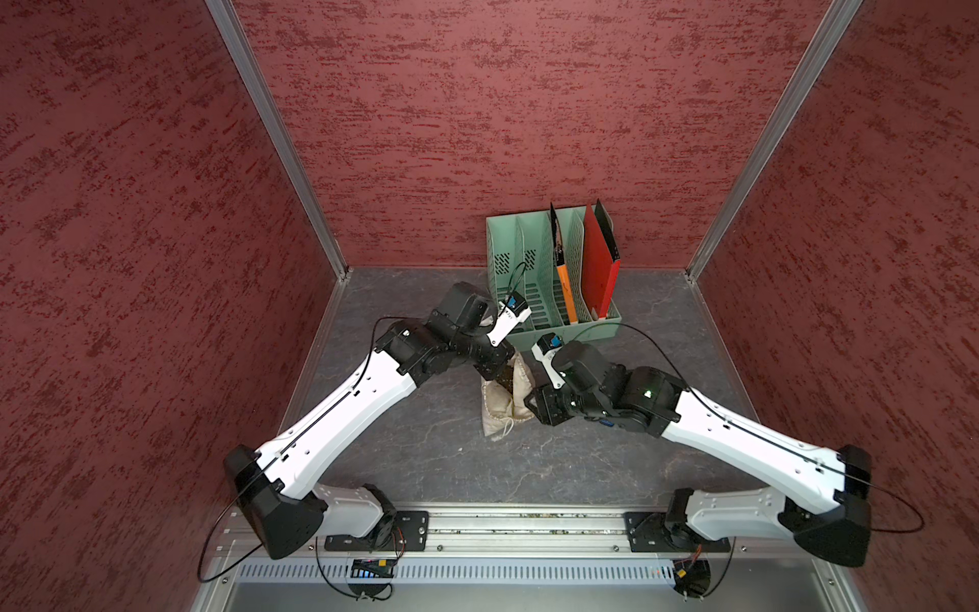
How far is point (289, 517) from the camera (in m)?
0.40
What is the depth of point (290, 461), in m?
0.40
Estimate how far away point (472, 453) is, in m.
0.86
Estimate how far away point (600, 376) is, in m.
0.52
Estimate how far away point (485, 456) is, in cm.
85.4
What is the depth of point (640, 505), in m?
0.80
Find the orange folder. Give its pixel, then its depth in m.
(556, 227), 0.902 m
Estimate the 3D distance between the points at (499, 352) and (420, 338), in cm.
16.8
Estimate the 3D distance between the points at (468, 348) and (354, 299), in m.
0.73
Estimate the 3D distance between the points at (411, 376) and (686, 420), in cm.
34.7
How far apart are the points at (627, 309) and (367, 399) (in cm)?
89.4
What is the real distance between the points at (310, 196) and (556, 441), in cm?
92.3
